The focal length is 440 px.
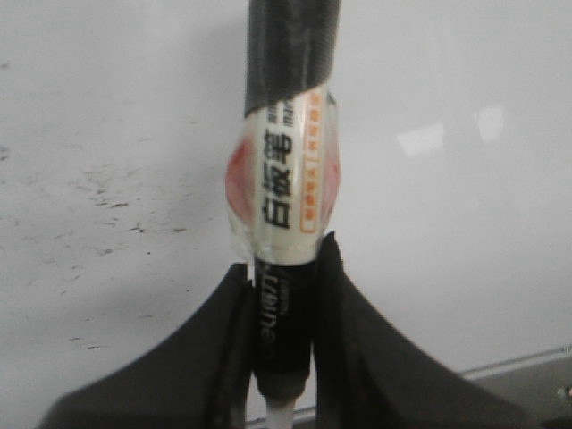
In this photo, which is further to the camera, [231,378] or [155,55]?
[155,55]

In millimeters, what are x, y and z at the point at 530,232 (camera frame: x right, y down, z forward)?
(141, 22, 257)

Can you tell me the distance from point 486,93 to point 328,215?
0.13 m

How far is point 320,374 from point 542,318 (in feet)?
0.92

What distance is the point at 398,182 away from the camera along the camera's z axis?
0.22 meters

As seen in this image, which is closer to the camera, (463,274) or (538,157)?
(538,157)

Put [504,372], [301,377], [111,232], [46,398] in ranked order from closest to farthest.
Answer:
1. [301,377]
2. [111,232]
3. [46,398]
4. [504,372]

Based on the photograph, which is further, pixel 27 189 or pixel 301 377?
pixel 27 189

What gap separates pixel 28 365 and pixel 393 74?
280mm

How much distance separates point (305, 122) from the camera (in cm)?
8.8

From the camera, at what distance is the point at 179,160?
0.20m

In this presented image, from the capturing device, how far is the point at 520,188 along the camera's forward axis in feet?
0.77

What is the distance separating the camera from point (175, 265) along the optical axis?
23.8 centimetres

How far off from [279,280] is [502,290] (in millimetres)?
237

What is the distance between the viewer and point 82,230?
215 millimetres

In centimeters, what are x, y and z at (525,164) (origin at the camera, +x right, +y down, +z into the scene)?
(12.1, -1.5, 22.3)

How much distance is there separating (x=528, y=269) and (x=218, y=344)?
26.1cm

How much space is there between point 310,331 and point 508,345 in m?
0.29

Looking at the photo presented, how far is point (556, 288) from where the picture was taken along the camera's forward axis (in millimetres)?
294

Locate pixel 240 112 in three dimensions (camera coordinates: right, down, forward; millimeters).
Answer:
(-19, -35, 185)

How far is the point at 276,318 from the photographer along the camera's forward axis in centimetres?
10.7

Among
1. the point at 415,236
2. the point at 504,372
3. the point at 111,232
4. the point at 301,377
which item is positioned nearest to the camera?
the point at 301,377

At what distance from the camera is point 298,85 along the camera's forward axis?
0.09m
